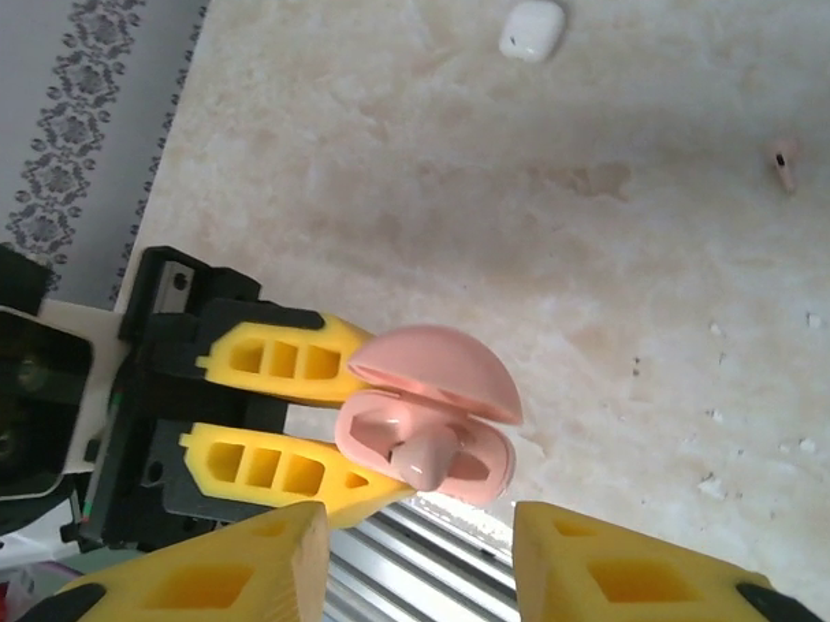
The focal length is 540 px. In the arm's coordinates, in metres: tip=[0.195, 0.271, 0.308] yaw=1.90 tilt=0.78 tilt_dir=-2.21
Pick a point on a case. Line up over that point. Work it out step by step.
Case: pixel (430, 435)
Where the gripper would land: (644, 444)
Offset right in the image ~ -0.017 m
Offset up in the image ~ 0.014 m
Image right, in the arm's axes = (cos(yaw), sin(yaw)) = (cos(1.90), sin(1.90)) = (-0.323, 0.946)
Image up, in the arm's axes = (-sin(yaw), cos(yaw)) = (-0.946, -0.323)
Move = offset right * image right + offset up * image up = -0.017 * (-0.323, 0.946) + 0.014 * (-0.946, -0.323) = (-0.008, -0.021) m
Target = tip + move = (0.195, 0.271) + (-0.008, -0.021) = (0.187, 0.250) m
Distance to move = sqrt((-0.008)**2 + (-0.021)**2) = 0.022 m
Already lined up (within 0.02 m)? 0.022 >= 0.02, so no
